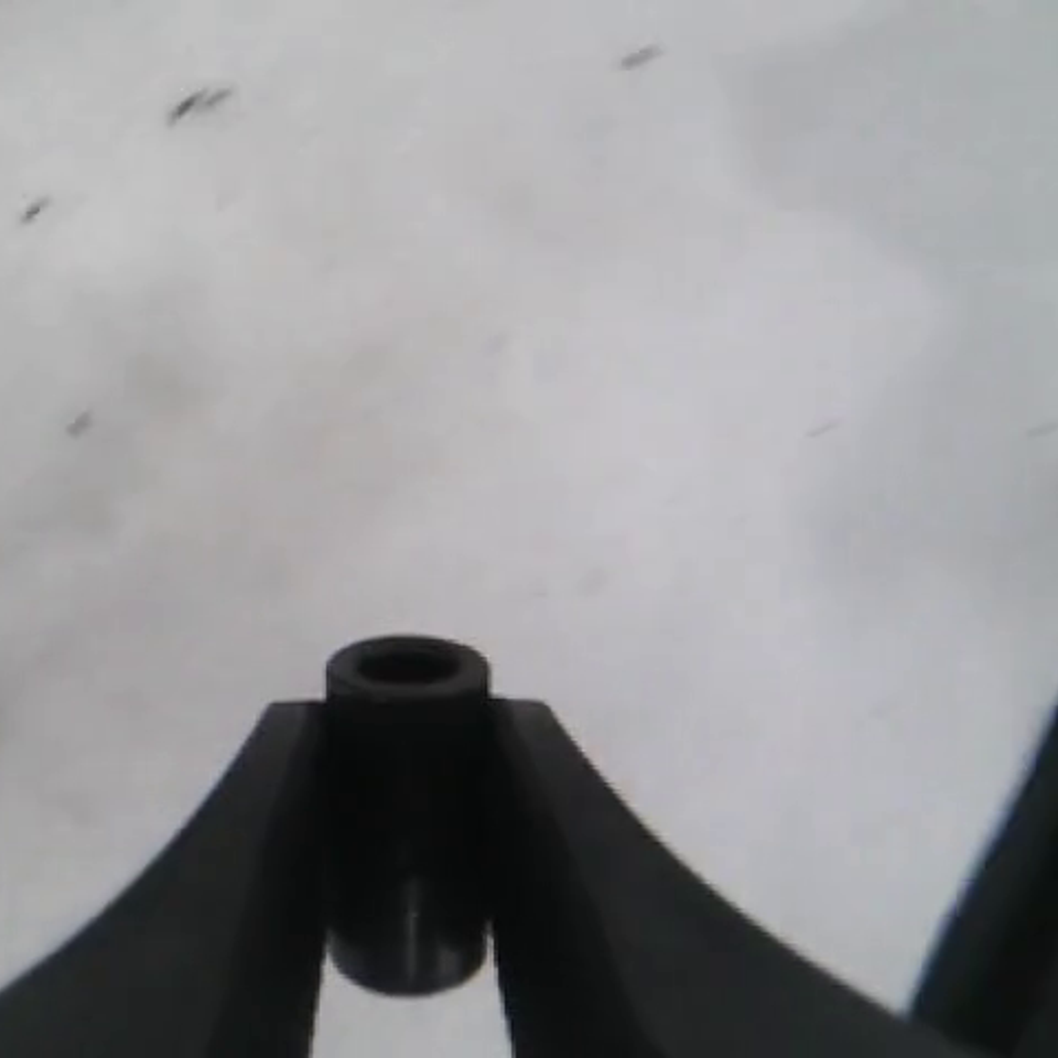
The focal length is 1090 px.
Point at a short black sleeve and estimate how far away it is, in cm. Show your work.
Pixel: (406, 849)
Endpoints: (406, 635), (406, 995)
Span in pixels = 995 - 635 = 360 px
Actual span ≈ 3.4 cm
Distance = focal length · actual span / span in pixels = 1090 · 3.4 / 360 = 10.3 cm
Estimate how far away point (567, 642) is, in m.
0.266
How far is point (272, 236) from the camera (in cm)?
22.6
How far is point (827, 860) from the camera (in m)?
0.309
